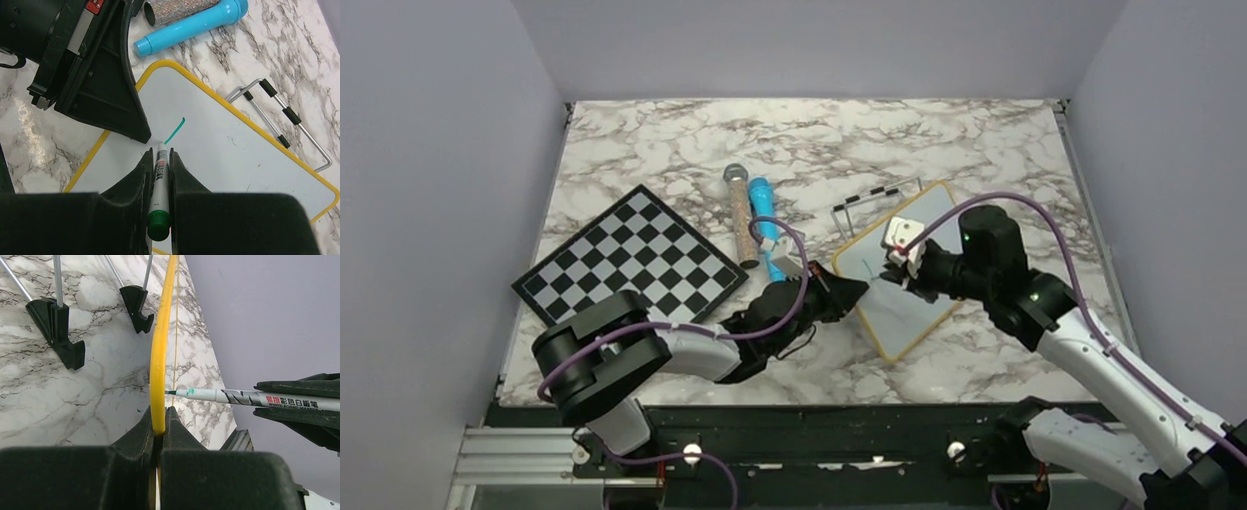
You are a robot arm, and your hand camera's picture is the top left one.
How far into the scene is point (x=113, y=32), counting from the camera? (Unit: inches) roughly 6.0 in
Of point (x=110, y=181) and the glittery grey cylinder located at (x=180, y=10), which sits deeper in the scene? the glittery grey cylinder located at (x=180, y=10)
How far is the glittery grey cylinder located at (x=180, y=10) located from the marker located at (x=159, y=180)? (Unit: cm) roughly 33.6 cm
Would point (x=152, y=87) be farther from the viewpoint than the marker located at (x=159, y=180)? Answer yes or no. yes
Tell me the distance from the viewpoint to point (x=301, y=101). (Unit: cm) roughly 43.7 cm
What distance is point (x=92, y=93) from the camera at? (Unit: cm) roughly 17.0 cm
